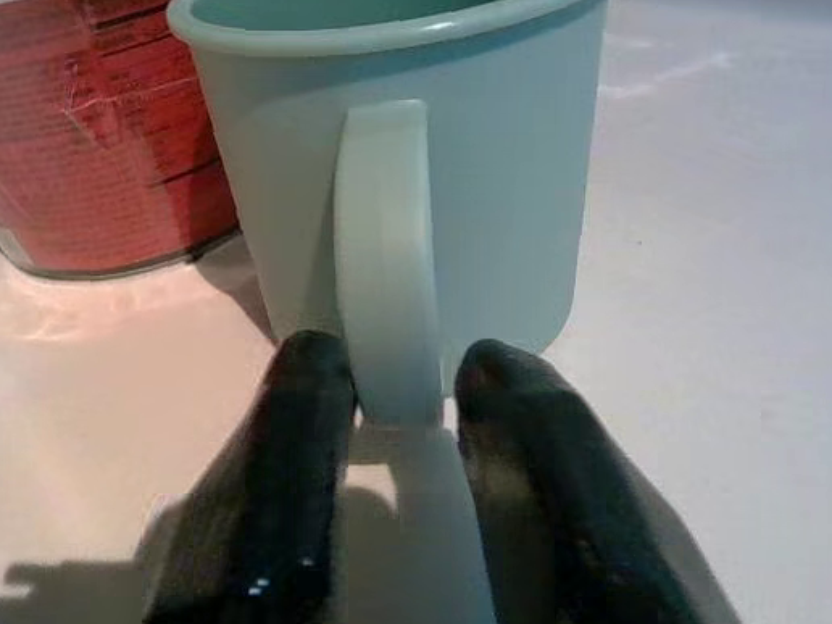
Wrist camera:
[request] Whats the length of the handle located at (382, 187)
Reply in plain English.
[reply] around 4.9 cm
[request] 3 cm wide hole, the handle located at (382, 187) pass or not
(yes/no)
[reply] yes
[request] Could you tell me how far apart the mug located at (400, 78) and the handle located at (382, 187) really are? Reply in plain English.
[reply] I get 2.1 cm.
